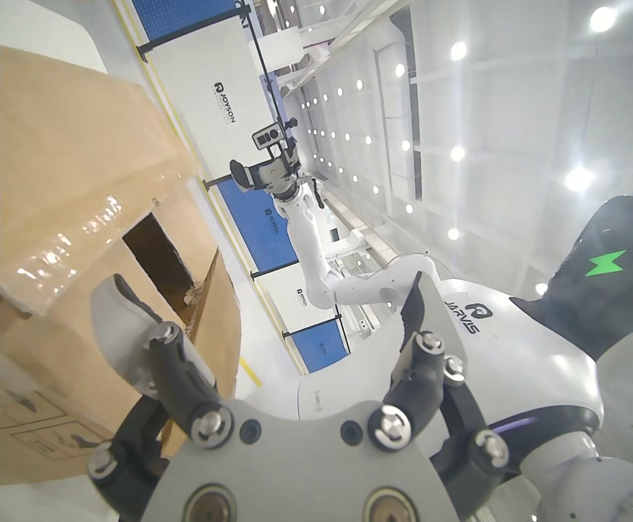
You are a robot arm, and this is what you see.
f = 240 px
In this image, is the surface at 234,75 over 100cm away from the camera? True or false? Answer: True
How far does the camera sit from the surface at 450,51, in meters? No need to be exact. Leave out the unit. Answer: 3.58
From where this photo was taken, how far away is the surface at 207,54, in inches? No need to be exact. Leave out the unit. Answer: 88
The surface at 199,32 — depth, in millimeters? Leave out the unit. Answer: 2132
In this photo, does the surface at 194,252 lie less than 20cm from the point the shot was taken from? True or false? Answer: False
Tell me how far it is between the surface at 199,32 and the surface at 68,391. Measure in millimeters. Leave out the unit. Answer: 3204
